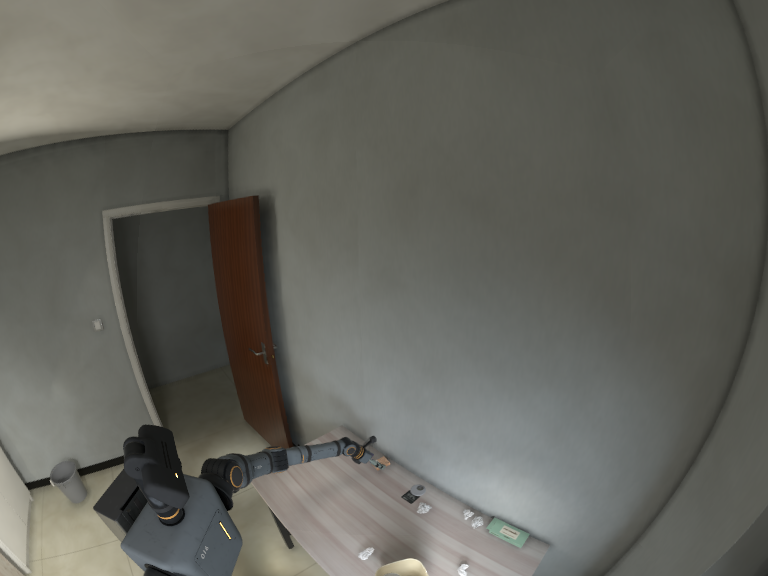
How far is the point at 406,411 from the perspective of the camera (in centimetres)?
121.6

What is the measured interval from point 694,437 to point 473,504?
34.75 inches

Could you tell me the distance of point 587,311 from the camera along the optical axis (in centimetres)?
66.4

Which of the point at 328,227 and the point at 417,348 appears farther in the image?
the point at 328,227

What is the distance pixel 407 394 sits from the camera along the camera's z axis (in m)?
1.191

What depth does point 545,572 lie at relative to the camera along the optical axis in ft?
2.645

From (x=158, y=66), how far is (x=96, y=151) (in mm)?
1184

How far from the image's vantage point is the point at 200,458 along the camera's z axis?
2064 millimetres

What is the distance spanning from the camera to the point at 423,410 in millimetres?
1145

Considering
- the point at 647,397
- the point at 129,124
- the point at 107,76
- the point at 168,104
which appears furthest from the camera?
the point at 129,124

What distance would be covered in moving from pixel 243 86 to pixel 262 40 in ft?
1.712

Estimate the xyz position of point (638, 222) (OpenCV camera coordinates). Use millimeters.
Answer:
(570, -147, 534)

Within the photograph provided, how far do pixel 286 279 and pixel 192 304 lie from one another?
2.300 m

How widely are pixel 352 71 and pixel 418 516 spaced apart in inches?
70.79

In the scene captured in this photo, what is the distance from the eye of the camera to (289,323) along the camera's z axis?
1812mm

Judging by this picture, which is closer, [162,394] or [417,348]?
[417,348]

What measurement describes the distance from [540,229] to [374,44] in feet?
2.994

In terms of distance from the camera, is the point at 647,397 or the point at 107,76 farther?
the point at 107,76

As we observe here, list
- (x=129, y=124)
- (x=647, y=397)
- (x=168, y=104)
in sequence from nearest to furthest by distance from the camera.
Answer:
(x=647, y=397) < (x=168, y=104) < (x=129, y=124)

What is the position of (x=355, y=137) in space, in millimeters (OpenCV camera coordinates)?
(-110, -580, 1116)

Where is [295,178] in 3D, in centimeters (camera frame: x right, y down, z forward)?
(-44.3, -54.8, 147.1)

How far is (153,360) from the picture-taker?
2.949 metres

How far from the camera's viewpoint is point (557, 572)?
2.509ft
